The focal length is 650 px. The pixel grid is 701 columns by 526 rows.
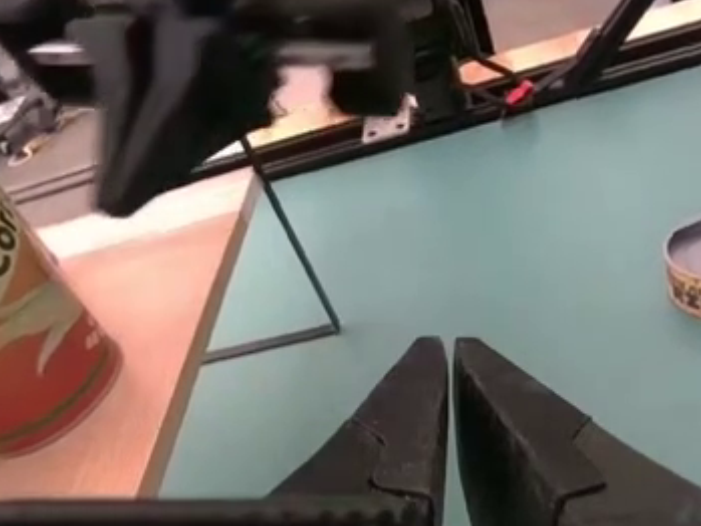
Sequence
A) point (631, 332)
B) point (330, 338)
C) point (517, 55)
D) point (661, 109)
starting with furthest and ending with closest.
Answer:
point (517, 55) > point (661, 109) > point (330, 338) > point (631, 332)

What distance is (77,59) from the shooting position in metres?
0.303

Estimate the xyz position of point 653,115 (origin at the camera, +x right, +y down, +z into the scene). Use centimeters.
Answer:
(26.8, -13.0, 55.5)

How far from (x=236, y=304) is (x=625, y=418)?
32.9cm

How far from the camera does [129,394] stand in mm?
276

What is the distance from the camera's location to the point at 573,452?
65 mm

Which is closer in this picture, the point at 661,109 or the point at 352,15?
the point at 352,15

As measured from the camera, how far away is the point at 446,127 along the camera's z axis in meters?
0.658

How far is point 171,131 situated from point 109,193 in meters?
0.033

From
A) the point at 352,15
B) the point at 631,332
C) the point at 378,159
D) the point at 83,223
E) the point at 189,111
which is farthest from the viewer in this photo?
the point at 378,159

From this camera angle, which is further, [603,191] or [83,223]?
[603,191]

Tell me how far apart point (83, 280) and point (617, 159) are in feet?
1.352

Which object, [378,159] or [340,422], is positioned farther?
[378,159]

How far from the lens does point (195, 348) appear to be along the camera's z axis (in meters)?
0.291

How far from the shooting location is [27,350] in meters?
0.253

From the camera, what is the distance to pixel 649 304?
1.312 feet

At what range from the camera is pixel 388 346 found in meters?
0.456

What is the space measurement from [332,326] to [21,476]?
26.1 centimetres

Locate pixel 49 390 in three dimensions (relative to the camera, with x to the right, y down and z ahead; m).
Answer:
(-0.118, 0.050, 0.263)

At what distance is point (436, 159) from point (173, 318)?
380 mm

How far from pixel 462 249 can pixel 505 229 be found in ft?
0.123

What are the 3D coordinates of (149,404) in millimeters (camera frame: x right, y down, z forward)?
(-80, 57, 267)

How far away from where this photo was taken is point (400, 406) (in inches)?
3.06
